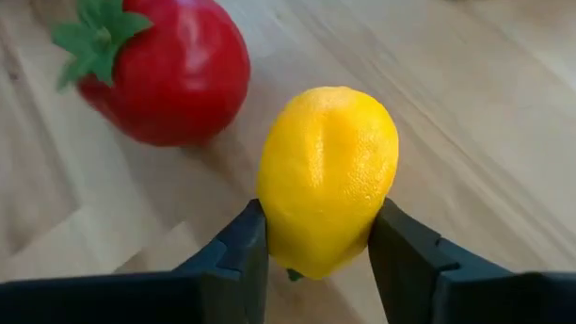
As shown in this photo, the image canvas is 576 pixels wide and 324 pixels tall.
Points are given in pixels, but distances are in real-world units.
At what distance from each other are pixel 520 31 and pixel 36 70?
274 millimetres

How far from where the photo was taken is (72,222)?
0.159 meters

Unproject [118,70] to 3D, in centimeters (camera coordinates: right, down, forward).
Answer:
(-5.7, -3.1, 10.3)

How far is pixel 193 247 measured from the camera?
0.143 meters

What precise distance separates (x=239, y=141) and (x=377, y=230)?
0.285 ft

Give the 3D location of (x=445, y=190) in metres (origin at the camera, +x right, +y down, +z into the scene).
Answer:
(0.067, 0.012, 0.127)

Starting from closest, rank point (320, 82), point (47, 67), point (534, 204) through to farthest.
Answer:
point (534, 204)
point (320, 82)
point (47, 67)

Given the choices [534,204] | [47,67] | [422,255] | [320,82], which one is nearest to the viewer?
[422,255]

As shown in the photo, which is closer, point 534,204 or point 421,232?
point 421,232

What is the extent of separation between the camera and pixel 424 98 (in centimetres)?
14.0

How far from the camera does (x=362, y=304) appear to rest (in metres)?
0.122

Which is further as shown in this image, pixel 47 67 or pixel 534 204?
pixel 47 67

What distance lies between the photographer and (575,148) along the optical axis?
12.1 centimetres

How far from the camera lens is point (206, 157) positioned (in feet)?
0.505

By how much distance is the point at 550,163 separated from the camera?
0.398 feet

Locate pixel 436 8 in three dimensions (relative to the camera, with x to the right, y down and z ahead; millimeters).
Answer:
(75, -78, 151)

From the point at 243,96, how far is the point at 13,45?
0.189m

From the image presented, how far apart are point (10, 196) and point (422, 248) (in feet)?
0.691

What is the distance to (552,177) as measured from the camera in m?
0.120

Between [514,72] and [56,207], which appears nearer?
[514,72]

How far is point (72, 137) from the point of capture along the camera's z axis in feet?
0.574

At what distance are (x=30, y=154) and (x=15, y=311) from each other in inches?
7.24

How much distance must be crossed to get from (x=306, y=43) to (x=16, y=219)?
0.181m
